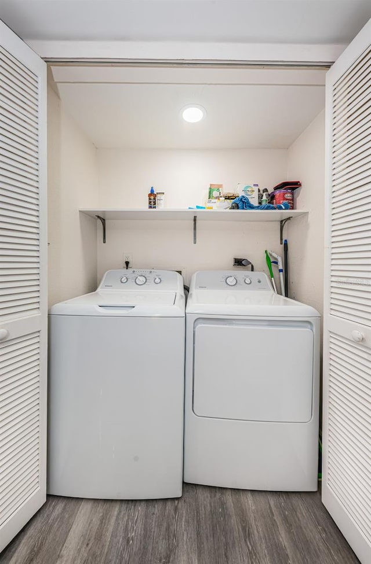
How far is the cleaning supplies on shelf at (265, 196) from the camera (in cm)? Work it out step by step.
Endpoints: (266, 188), (264, 204)
Physical size ≈ 13.0 cm
Apparent size = sqrt((266 - 264)^2 + (204 - 188)^2) = 16 px
Focal length ≈ 250 px
Distance from the camera = focal length * physical size / apparent size = 250 * 13.0 / 16 = 203.1 cm
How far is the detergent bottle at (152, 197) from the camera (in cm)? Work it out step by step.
Endpoints: (152, 186), (152, 209)
Physical size ≈ 17.2 cm
Apparent size = 209 - 186 = 23 px
Distance from the camera = focal length * physical size / apparent size = 250 * 17.2 / 23 = 187.0 cm
